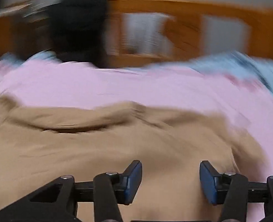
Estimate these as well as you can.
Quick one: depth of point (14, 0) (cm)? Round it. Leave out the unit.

222

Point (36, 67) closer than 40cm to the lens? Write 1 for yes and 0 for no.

0

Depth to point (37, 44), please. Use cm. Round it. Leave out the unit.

104

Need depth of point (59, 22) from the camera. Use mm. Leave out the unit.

974

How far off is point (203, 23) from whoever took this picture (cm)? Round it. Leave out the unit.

62

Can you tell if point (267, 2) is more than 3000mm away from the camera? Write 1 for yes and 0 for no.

0

